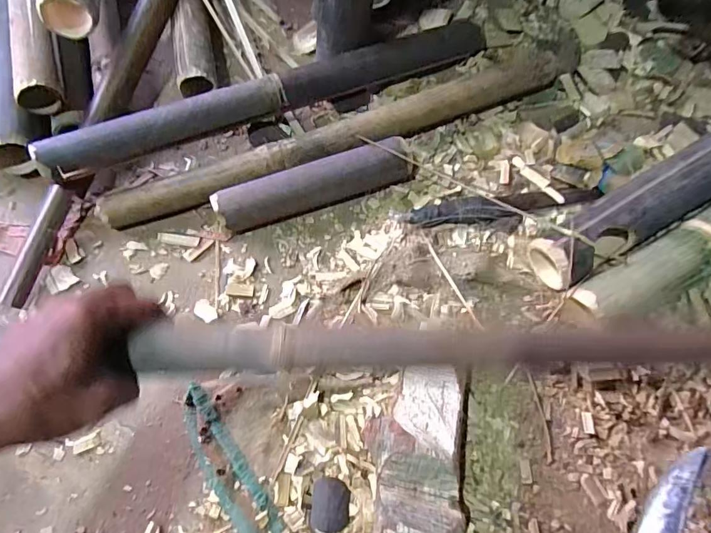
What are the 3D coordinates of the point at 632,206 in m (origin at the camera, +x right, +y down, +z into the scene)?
(0.314, -0.068, 0.542)

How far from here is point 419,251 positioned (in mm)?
571

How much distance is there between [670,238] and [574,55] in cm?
35.0

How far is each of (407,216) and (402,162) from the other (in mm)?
73

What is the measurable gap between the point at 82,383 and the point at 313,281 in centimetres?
32.6

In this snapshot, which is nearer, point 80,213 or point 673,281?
point 673,281

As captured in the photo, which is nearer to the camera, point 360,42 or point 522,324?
point 522,324

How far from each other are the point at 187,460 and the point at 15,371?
277 mm

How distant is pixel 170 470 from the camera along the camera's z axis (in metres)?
0.481

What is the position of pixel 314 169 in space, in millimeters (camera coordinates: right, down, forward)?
(-53, -123, 571)

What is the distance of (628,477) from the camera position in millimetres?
509

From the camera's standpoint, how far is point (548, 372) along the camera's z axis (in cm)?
54.5

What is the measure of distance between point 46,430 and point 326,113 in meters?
0.552

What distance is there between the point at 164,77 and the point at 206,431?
541mm

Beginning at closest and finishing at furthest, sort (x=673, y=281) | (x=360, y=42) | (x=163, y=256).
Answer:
(x=673, y=281), (x=163, y=256), (x=360, y=42)

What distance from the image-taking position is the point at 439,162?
0.650 m

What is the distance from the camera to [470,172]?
2.113 feet

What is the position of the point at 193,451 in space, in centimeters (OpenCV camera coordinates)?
(-18.0, 20.5, 48.7)

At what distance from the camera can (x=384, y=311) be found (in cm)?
54.8

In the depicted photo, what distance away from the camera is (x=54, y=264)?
0.549m

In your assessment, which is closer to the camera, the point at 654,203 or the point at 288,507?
the point at 288,507

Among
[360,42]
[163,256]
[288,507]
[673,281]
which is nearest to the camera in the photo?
[288,507]

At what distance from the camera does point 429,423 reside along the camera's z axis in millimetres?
464
